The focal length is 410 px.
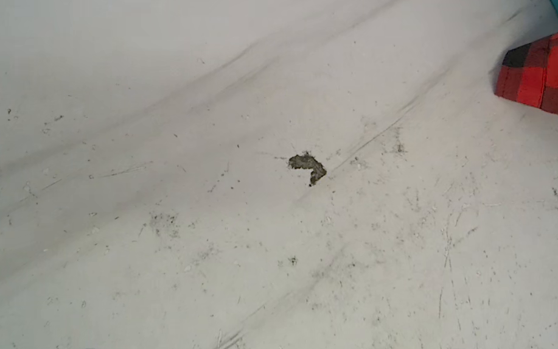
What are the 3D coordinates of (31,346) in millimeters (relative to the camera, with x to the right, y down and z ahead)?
(-153, 98, 261)

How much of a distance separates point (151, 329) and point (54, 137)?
0.15m

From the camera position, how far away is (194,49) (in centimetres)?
35.4

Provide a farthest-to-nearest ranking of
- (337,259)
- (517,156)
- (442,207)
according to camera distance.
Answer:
(517,156) > (442,207) > (337,259)

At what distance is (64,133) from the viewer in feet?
1.01

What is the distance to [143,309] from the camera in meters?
0.28

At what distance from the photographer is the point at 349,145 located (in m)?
0.35

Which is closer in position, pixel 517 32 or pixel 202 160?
pixel 202 160

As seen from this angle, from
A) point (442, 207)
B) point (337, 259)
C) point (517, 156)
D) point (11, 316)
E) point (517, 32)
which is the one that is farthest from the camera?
point (517, 32)

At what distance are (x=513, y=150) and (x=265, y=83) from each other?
244 millimetres

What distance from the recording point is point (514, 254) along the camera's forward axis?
353mm

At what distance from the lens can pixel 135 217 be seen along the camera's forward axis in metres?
0.30

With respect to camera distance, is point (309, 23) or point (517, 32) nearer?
point (309, 23)

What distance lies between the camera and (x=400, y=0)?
1.394ft

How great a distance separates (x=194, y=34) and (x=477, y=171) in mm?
281

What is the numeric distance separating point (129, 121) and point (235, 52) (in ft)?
0.36

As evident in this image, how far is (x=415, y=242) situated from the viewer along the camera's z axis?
13.30 inches

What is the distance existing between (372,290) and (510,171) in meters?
0.18

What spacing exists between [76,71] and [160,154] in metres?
0.10

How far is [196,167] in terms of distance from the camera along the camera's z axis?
1.049ft

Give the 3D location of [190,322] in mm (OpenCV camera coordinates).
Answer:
(-60, 92, 284)

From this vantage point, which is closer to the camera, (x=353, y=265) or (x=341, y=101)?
(x=353, y=265)

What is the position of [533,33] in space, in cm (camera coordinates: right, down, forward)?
(28.7, -14.9, 45.0)
